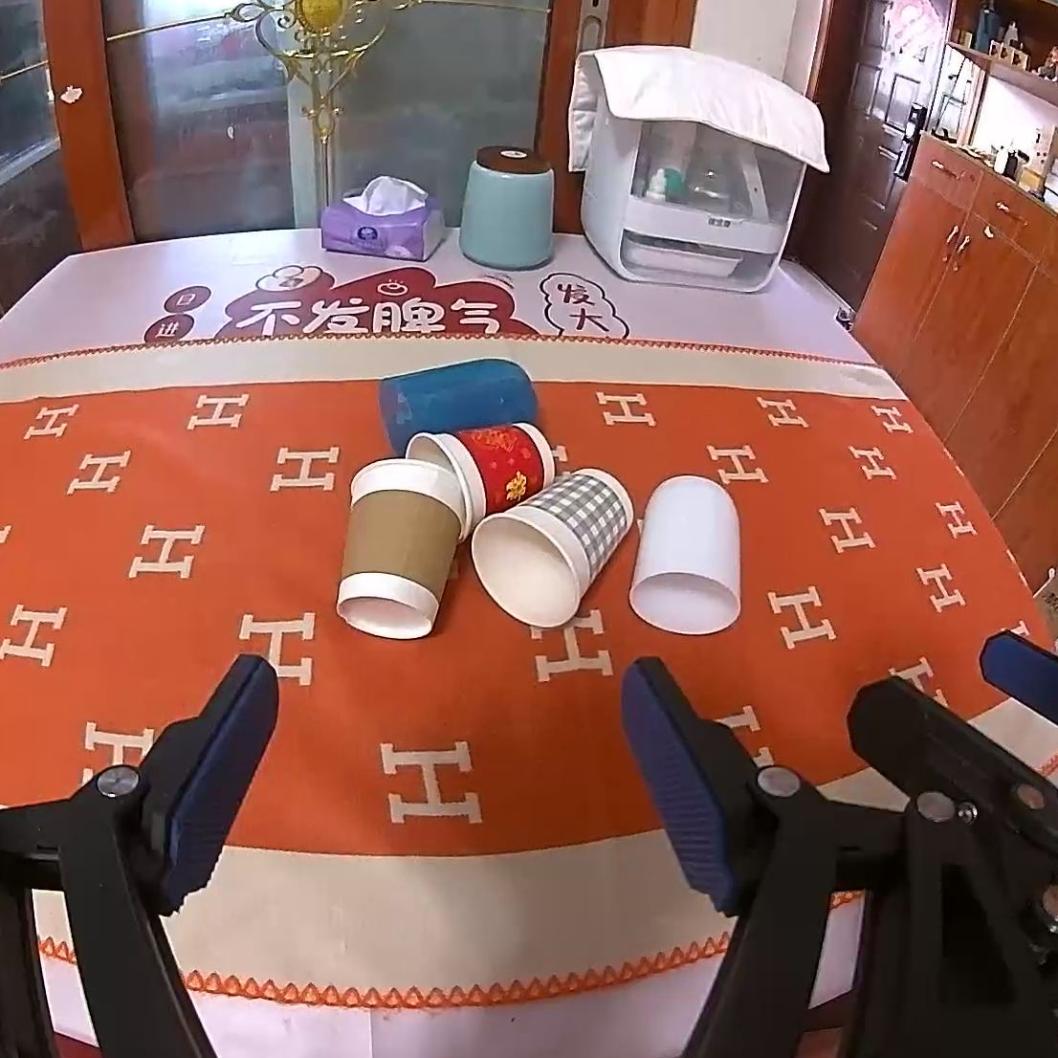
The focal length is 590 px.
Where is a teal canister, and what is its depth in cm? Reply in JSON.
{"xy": [508, 208], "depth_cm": 61.9}
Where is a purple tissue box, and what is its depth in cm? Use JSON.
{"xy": [381, 220], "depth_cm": 65.4}
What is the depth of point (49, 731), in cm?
27.0
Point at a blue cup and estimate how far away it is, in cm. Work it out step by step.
Pixel: (457, 398)
Endpoints: (382, 417), (531, 385)
Size in the image = √((531 - 382)² + (417 - 385)²) = 152 px
True size ≈ 11.2 cm
Distance = focal length · true size / size in the image = 590 · 11.2 / 152 = 43.5 cm
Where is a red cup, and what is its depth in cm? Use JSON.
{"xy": [495, 471], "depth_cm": 35.7}
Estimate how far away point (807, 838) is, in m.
0.059
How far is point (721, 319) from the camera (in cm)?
64.0
